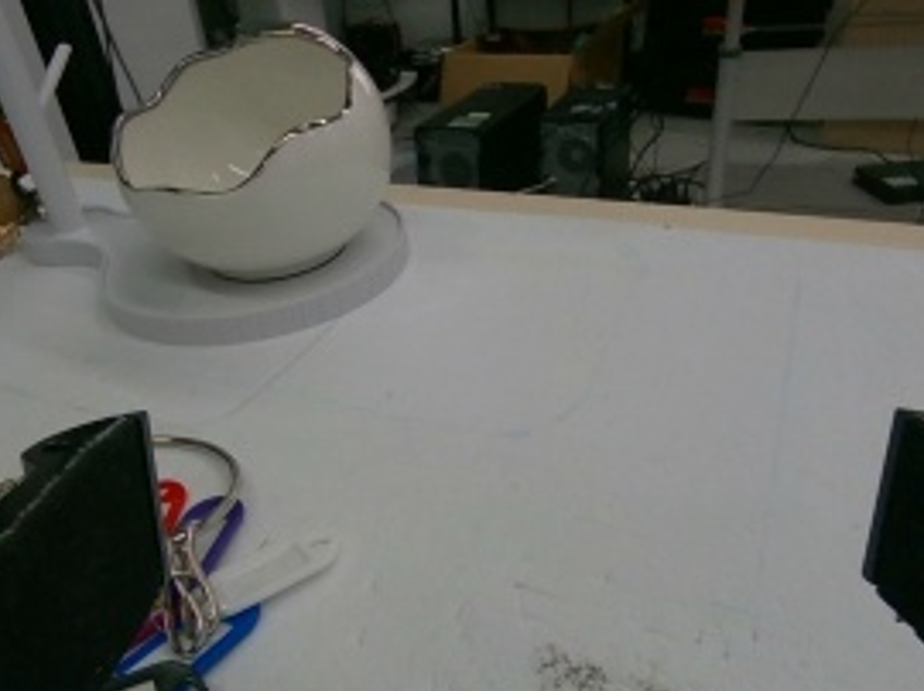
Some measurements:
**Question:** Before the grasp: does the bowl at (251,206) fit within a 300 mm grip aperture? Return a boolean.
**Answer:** true

